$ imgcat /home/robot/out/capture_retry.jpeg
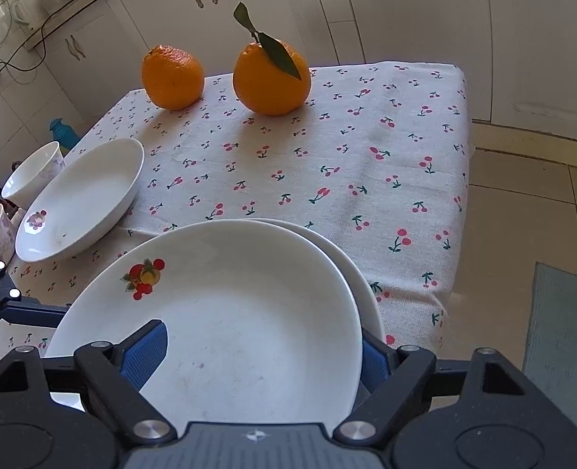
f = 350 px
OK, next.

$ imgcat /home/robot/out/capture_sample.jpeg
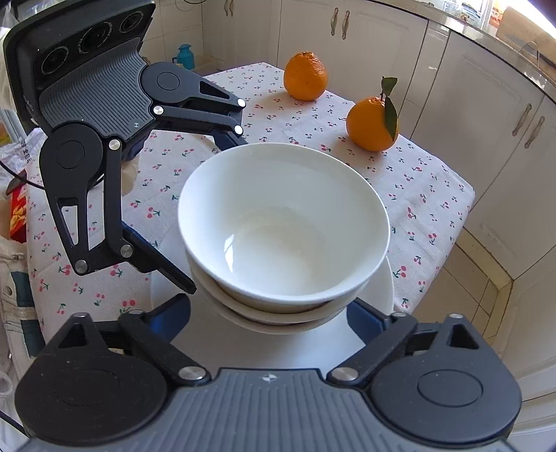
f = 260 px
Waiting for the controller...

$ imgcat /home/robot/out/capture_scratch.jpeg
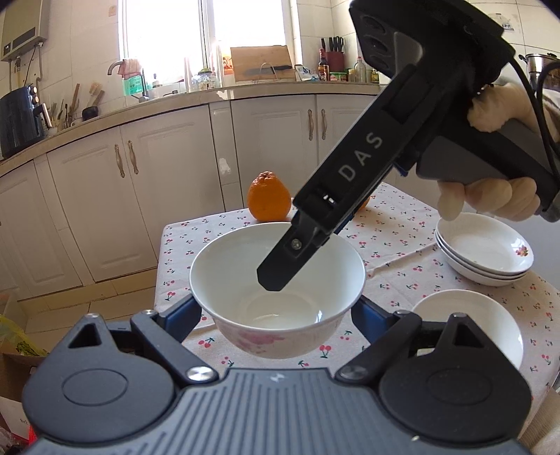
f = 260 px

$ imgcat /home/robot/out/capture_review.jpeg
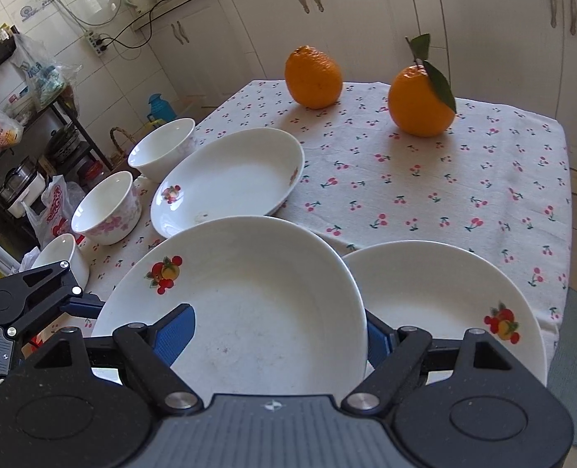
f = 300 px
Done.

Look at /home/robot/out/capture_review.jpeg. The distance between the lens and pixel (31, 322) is 147 mm.
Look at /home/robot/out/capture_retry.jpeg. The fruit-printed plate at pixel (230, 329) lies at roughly 162 mm from the camera.
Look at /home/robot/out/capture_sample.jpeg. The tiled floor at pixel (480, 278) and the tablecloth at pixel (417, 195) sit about 931 mm from each other.
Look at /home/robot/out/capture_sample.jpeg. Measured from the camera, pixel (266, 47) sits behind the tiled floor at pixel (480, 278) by 330 mm.
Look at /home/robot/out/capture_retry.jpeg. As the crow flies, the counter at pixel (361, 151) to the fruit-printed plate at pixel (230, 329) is 182 mm.
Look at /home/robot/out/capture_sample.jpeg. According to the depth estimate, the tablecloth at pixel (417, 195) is 306 mm from the camera.
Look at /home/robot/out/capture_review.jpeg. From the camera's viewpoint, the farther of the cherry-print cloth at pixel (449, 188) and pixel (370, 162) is pixel (370, 162).
